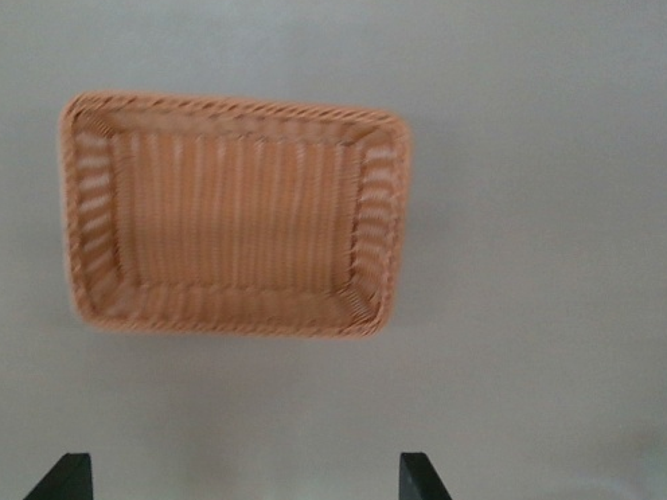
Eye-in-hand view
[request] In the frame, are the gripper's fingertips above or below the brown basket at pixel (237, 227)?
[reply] below
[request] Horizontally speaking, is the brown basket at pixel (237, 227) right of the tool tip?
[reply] no
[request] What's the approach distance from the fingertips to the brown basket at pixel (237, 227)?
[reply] about 0.433 m
